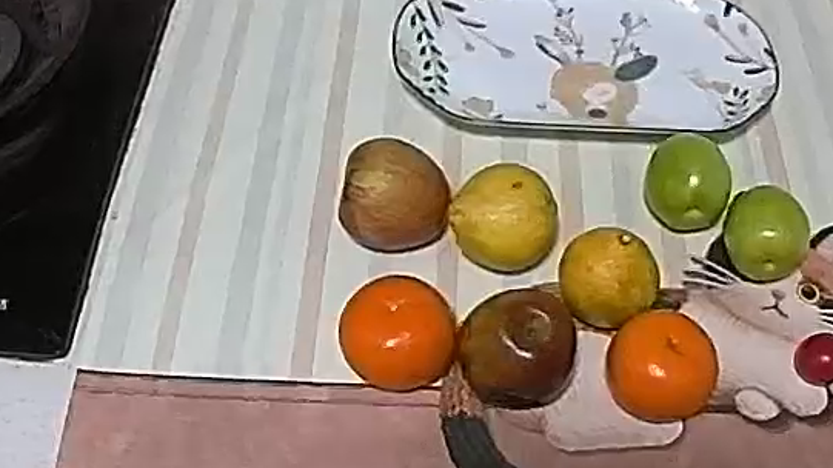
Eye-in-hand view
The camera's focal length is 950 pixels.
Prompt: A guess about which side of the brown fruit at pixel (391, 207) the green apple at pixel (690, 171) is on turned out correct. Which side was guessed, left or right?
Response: right

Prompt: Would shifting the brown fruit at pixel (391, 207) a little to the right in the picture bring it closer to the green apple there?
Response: yes

